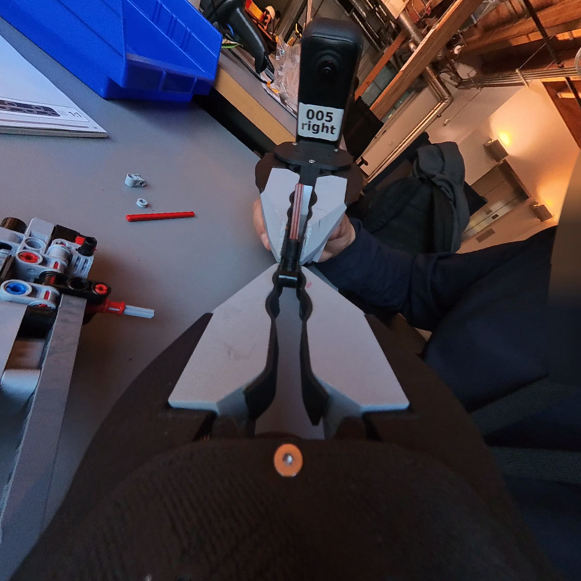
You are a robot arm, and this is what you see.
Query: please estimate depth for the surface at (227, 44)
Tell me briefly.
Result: It's about 0.45 m away.
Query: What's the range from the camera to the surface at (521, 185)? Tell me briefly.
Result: Looks like 4.33 m.
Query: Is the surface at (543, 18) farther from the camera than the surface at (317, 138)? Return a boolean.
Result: true
